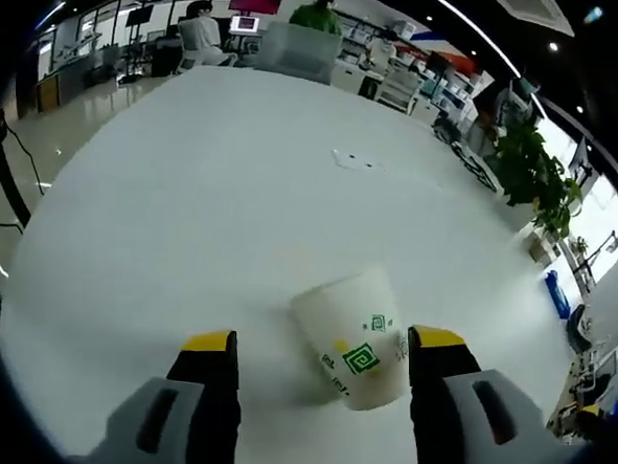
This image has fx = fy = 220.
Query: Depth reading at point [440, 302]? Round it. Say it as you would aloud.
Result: Twenty-one centimetres
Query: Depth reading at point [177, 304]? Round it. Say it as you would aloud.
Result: Fourteen centimetres
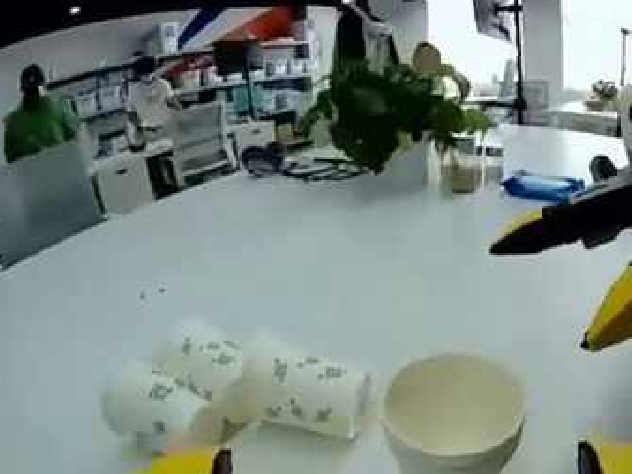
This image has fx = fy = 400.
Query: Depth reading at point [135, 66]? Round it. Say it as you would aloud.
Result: Three hundred eighty-three centimetres
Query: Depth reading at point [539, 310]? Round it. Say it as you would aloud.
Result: Thirty-eight centimetres
